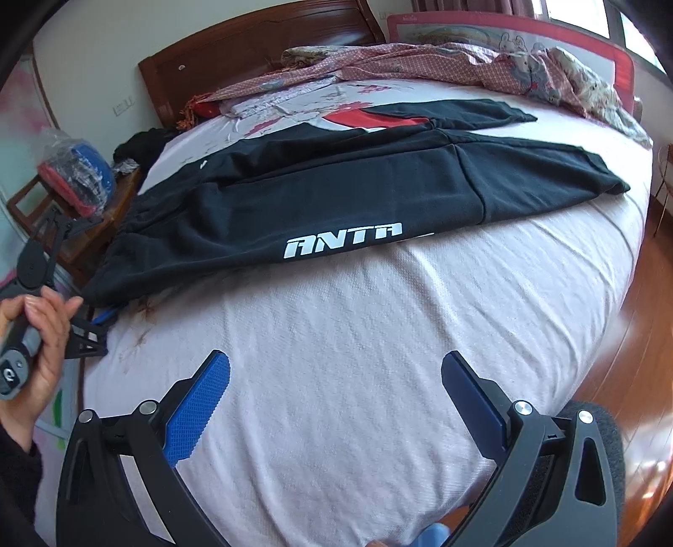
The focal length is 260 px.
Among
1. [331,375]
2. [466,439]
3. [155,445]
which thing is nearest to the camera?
[155,445]

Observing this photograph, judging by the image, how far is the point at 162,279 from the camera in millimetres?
216

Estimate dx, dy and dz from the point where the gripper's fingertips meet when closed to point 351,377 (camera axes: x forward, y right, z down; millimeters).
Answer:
(26, 8, 23)

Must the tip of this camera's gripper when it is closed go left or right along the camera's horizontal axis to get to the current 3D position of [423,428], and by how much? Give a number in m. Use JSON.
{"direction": "right", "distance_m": 0.049}

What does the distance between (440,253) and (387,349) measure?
9.1cm

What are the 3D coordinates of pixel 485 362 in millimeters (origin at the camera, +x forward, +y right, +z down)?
(139, 94, 51)

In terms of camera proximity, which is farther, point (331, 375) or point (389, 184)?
point (389, 184)

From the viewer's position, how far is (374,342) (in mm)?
166

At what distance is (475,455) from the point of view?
110 mm

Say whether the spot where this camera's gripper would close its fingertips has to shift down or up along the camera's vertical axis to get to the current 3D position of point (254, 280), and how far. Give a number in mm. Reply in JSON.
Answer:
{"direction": "up", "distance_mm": 38}

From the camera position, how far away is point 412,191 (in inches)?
9.48

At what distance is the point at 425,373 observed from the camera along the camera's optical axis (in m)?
0.146

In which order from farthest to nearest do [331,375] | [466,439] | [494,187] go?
[494,187] → [331,375] → [466,439]

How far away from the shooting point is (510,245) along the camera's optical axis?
18.7 cm

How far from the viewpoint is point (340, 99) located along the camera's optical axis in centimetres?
60.4

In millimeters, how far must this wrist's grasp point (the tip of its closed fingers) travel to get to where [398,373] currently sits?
47

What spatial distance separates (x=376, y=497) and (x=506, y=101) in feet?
2.616

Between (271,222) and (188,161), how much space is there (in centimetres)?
53.0

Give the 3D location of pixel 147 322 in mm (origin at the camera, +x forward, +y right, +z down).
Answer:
(221, -203, 43)

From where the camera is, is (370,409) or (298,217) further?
(298,217)

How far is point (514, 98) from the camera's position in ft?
1.503

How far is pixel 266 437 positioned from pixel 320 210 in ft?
0.675

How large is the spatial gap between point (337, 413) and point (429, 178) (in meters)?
0.238

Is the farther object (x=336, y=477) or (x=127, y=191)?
(x=127, y=191)

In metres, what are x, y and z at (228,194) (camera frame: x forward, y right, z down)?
(0.305, -0.142, -0.114)

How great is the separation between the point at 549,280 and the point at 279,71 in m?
1.545

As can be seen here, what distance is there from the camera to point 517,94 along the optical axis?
471 mm
